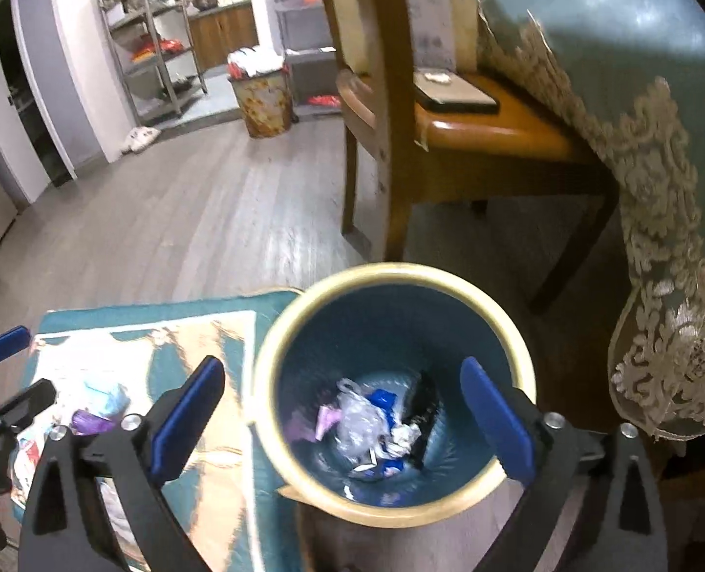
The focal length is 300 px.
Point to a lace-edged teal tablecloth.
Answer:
(664, 252)

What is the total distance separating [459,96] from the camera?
0.238 meters

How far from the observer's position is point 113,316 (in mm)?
338

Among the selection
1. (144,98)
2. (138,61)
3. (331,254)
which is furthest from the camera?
(144,98)

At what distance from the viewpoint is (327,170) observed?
922 mm

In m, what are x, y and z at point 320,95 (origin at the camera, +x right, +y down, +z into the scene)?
(-0.140, -0.873, 1.171)

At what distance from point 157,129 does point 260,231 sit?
152.9 cm

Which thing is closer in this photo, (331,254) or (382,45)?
(382,45)

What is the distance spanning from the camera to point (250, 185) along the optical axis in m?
0.904

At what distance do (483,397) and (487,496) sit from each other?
0.457m

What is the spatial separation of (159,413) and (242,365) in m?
0.237

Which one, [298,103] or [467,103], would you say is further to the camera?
[298,103]

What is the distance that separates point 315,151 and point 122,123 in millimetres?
1498

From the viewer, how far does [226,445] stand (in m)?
0.244

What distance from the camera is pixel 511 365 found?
25.7 cm

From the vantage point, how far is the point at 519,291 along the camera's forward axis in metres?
0.608

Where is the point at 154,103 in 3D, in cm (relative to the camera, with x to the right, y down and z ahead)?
(-145.1, -134.4, 154.3)

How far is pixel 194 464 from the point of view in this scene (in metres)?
0.231
